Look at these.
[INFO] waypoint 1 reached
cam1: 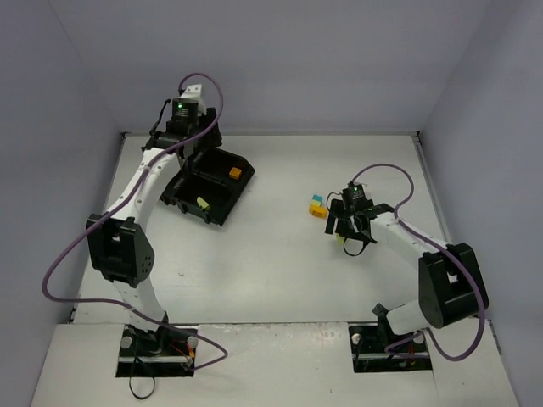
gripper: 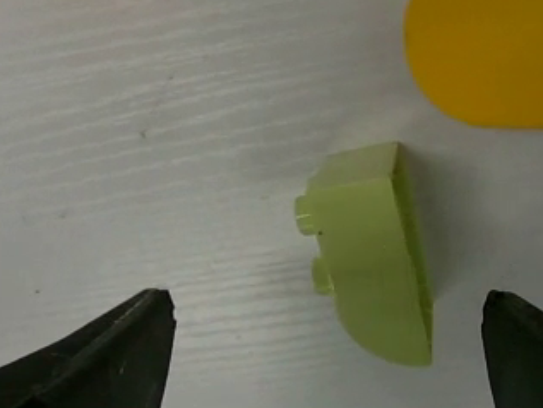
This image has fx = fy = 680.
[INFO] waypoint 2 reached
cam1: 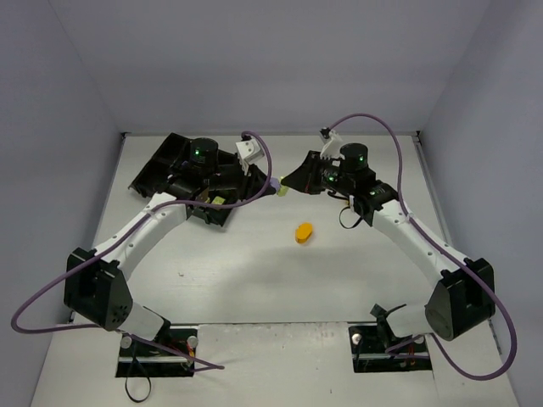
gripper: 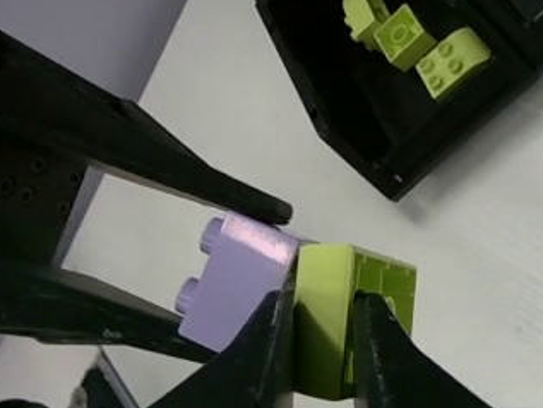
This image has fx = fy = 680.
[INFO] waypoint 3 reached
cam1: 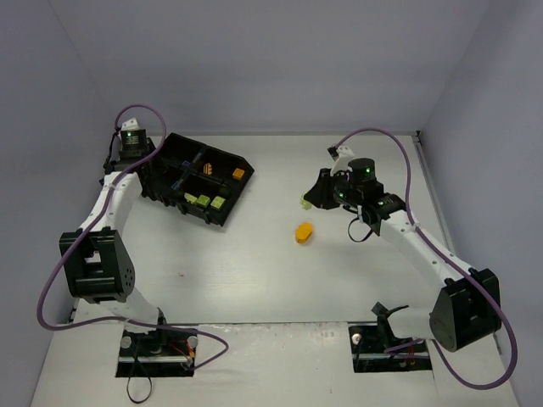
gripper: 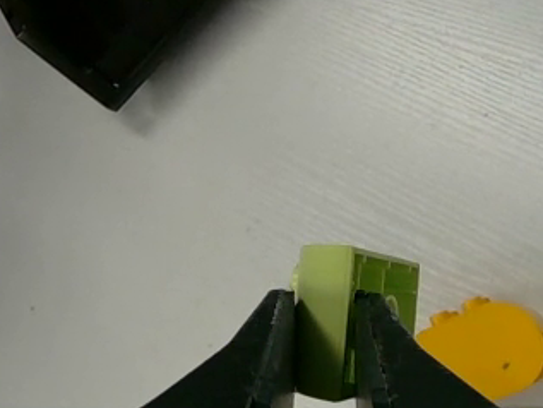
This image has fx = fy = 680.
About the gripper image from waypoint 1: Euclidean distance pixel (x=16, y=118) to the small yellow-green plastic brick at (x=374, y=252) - 10.8 cm
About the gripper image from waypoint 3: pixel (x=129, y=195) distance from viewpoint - 42.8 cm
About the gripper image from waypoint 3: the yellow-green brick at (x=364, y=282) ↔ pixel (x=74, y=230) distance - 33.8 cm
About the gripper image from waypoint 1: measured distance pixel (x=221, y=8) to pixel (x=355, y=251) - 6.9 cm
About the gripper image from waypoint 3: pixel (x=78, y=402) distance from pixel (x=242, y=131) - 19.6 cm
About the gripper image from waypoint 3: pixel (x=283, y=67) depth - 38.5 cm
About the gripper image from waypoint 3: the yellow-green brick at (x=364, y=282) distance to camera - 14.3 cm
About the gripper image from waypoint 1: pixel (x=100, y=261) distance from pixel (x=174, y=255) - 2.3 cm
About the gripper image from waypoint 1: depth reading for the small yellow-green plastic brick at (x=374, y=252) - 14.7 cm
